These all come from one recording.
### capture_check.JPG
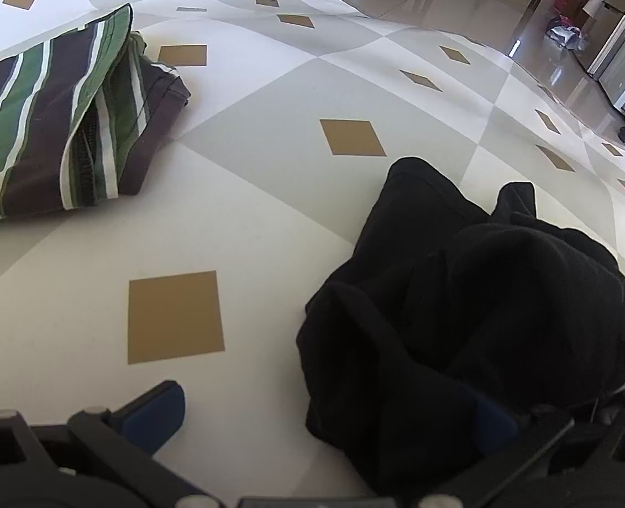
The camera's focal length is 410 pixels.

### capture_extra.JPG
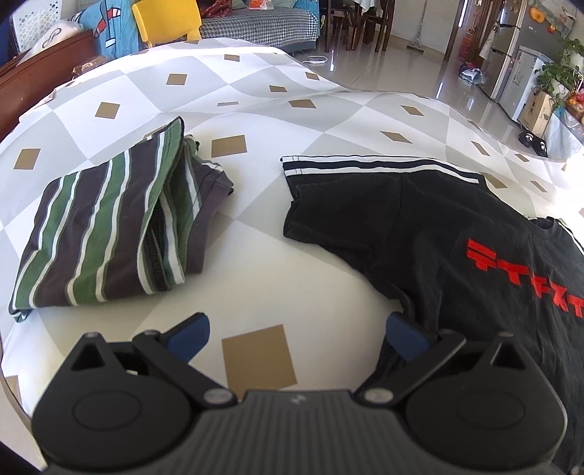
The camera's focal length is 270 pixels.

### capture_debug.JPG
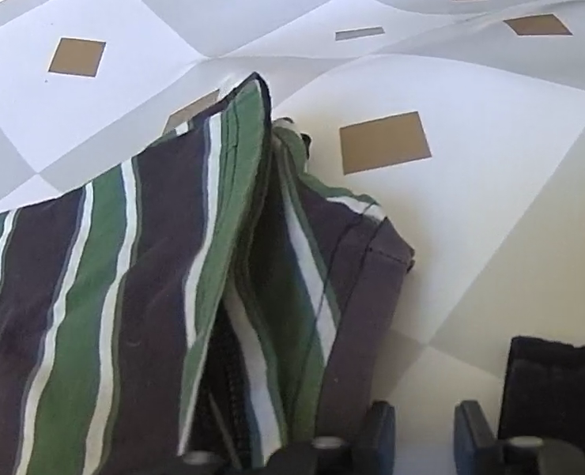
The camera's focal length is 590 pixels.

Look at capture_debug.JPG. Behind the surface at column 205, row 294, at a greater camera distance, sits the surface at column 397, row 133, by 12.3 centimetres.
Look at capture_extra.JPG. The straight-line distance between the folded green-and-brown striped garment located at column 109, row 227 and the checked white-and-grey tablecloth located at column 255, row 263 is 13.7 centimetres.
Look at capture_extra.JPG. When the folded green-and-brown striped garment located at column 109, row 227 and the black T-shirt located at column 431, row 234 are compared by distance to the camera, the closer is the folded green-and-brown striped garment.
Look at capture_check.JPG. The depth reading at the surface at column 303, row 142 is 27.8 centimetres.
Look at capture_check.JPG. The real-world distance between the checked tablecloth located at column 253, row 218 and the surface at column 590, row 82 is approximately 290.5 centimetres.
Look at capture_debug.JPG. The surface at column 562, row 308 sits 19.4 centimetres from the camera.
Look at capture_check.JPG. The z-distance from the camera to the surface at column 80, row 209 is 19.7 centimetres.
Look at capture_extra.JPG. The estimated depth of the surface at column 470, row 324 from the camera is 17.9 centimetres.
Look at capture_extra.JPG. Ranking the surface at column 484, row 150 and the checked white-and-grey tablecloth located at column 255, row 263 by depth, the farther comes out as the surface at column 484, row 150.
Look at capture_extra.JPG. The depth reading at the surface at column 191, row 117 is 38.8 centimetres.
